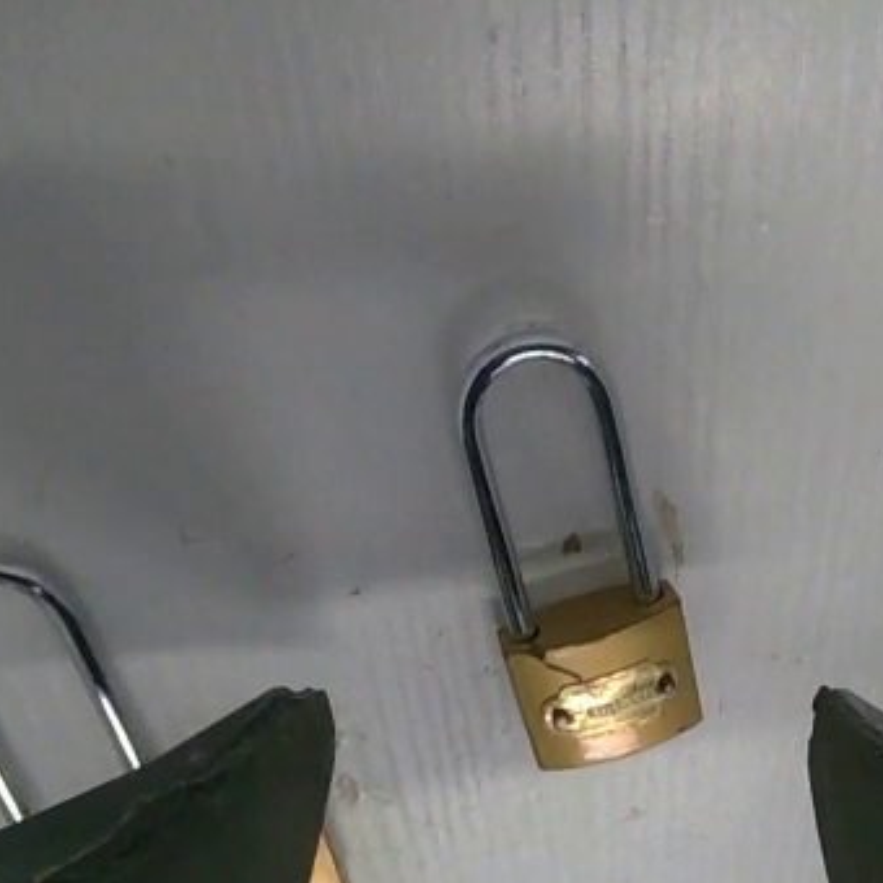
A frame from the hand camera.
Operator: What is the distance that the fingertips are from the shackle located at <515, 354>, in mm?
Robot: about 52 mm
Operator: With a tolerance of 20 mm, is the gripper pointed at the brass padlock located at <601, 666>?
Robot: yes
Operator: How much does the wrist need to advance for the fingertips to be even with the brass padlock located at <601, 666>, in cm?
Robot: about 1.2 cm
